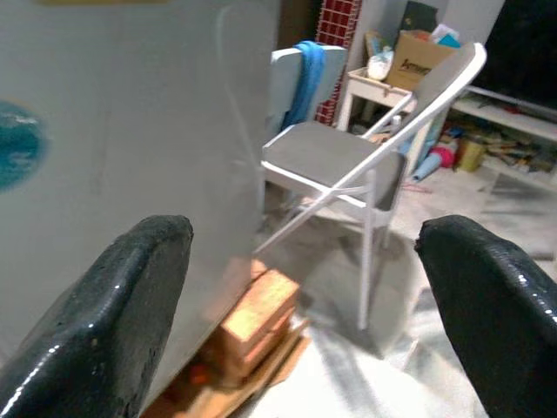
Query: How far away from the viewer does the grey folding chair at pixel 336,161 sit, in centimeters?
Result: ~97.2 centimeters
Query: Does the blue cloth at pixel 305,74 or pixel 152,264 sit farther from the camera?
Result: the blue cloth at pixel 305,74
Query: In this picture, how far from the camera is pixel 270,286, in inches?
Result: ~33.8 inches
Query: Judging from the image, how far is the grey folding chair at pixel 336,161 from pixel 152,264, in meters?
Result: ~0.926 meters
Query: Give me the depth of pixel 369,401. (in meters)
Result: ~0.862 meters
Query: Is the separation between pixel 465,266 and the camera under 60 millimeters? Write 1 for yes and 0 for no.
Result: 0
